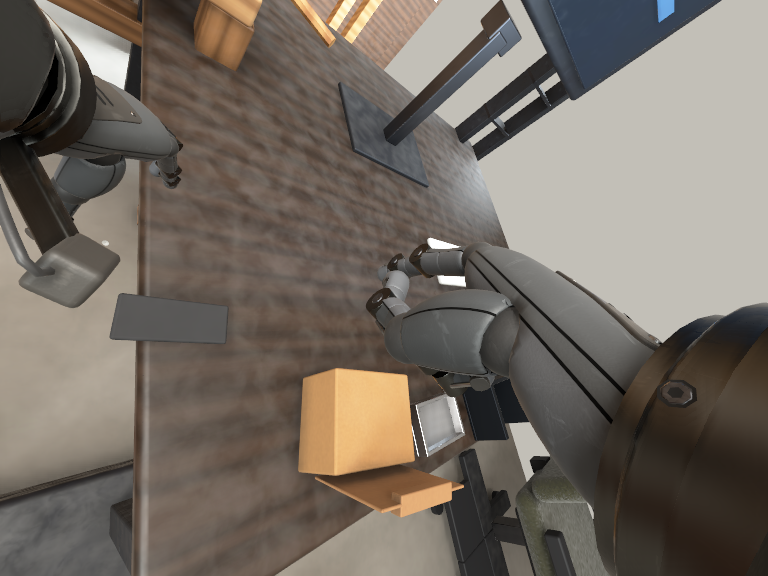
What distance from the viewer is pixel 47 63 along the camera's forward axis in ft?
0.37

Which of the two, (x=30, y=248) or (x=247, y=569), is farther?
(x=30, y=248)

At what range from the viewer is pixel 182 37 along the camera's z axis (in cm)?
58.7

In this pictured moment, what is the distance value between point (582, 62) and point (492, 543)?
213.2cm

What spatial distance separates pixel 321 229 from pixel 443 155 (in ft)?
3.05

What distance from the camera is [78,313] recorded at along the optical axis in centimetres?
88.9

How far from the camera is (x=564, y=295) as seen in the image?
0.239 ft

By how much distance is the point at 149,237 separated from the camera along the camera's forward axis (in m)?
0.43

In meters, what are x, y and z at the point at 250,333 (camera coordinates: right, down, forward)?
(-0.213, 0.073, 0.478)

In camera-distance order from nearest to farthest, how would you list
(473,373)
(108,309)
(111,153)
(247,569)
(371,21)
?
1. (473,373)
2. (111,153)
3. (247,569)
4. (108,309)
5. (371,21)

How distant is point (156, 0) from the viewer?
57.5 cm

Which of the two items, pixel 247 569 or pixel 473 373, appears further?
pixel 247 569

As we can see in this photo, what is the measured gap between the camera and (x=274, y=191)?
612 millimetres

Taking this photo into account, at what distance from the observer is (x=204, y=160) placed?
1.731ft

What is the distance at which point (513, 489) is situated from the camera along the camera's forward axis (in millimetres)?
2114

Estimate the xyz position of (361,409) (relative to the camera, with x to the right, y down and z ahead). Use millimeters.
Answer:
(-34, 184, 454)

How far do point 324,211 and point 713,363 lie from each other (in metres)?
0.70

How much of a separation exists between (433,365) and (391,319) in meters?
0.03

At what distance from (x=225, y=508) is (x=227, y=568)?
6.3cm

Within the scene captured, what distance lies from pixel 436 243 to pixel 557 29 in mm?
605

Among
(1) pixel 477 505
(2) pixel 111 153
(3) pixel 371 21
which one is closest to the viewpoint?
(2) pixel 111 153

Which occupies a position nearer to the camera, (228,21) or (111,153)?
(111,153)

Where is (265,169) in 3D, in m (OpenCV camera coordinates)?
(-0.244, -0.244, 0.616)
